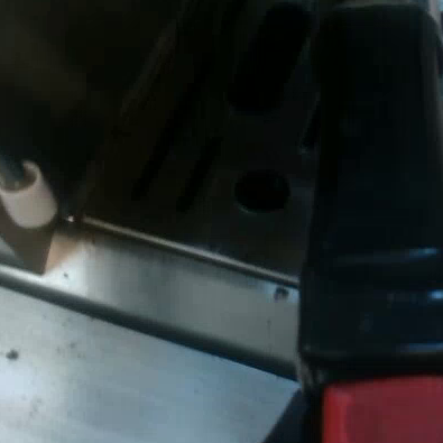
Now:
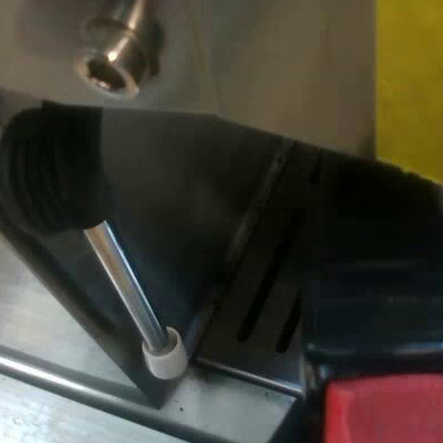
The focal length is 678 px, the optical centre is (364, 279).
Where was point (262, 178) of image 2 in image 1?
[165, 22]
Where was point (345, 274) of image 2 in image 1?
moved
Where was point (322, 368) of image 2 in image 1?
moved
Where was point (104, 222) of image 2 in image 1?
out of view
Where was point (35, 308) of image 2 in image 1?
out of view
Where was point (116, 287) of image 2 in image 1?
out of view
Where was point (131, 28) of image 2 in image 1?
out of view
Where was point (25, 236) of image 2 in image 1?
out of view
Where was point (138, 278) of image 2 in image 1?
out of view
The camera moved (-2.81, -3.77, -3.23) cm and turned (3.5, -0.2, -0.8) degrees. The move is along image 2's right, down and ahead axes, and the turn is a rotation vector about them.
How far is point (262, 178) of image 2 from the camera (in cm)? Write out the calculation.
Same point in image 1: (165, 22)
Lens distortion: small
With the camera's turn undone = (165, 22) rotated by (-3.5, 0.2, 0.8) degrees = (175, 66)
Shift in y = 66 - 178 = -112 px
Pixels from centre = 66 - 279 = -213 px
Depth = (focal length · move down - pixels from centre · move ahead) / shift = (678 · (-3.77) - (-213) · (-3.23)) / (-112) = (-2556.06 - 687.99) / (-112) = -3244.05 / (-112) = 29.0 cm
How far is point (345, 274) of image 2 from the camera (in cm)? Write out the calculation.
Same point in image 1: it moved, so can't triangulate
Depth by eye ≈ 9.8 cm
